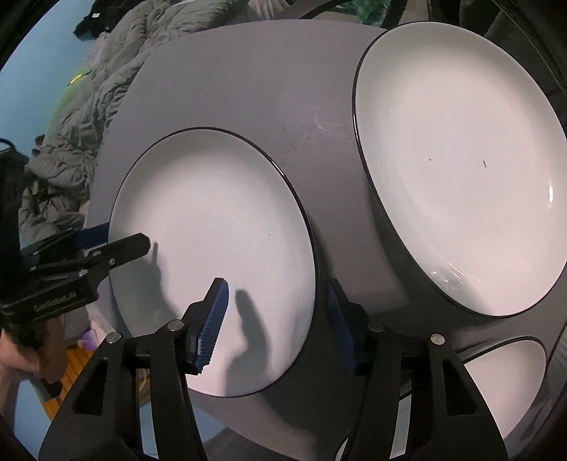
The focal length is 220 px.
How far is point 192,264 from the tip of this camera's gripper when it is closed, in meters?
0.06

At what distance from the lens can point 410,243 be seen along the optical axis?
0.256ft

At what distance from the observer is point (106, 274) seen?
4.41 inches

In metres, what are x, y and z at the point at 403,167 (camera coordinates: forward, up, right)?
(0.095, 0.032, 0.066)

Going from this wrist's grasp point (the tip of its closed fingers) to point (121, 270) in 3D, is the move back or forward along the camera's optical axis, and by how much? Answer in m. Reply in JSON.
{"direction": "forward", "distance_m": 0.023}

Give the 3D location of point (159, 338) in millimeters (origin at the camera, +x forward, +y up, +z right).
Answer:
(64, -39, -42)

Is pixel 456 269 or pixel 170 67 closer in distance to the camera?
pixel 456 269

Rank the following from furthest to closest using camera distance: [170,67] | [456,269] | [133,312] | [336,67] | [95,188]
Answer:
[95,188], [170,67], [133,312], [336,67], [456,269]

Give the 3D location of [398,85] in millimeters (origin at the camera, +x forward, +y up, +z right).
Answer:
(88, 80, 68)

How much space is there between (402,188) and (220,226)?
10.9cm

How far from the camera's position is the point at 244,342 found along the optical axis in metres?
0.13

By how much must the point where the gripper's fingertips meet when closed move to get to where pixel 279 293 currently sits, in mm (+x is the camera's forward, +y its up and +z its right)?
(-5, 0, 1)

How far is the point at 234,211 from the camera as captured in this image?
0.436 ft

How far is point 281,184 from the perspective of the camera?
0.361ft

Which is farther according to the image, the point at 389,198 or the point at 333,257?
the point at 333,257

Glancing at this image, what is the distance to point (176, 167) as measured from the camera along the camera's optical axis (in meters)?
0.14

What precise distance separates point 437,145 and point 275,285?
4.89 inches

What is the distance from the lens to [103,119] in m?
0.50

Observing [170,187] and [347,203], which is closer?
[347,203]

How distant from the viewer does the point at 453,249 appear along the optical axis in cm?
8.5

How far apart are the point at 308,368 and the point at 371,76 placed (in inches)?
7.05

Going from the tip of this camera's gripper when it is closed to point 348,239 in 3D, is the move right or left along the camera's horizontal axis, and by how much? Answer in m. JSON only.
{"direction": "right", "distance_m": 0.040}

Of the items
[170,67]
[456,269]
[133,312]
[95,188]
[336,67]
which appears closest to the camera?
[456,269]

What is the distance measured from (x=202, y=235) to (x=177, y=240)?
0.079 feet

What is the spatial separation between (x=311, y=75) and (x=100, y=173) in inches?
11.14

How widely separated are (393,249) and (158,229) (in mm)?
164

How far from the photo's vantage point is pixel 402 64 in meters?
0.08
